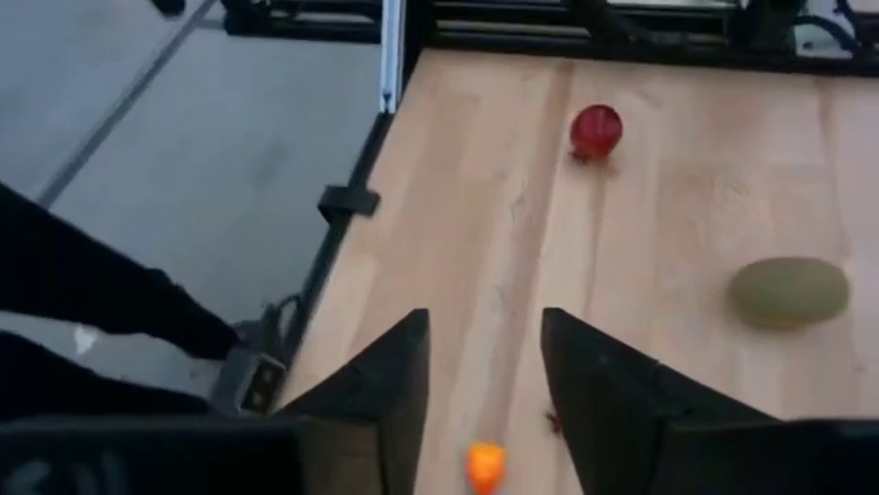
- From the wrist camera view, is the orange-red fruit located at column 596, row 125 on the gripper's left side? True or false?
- false
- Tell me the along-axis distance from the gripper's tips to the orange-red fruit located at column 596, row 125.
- 0.317 m
